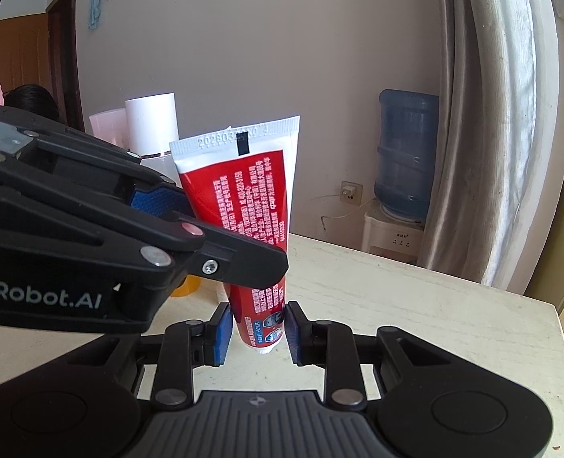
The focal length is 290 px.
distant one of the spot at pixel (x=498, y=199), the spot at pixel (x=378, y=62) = The spot at pixel (x=378, y=62)
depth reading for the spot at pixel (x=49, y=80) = 82.4 in
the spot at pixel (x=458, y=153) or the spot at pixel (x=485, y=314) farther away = The spot at pixel (x=458, y=153)
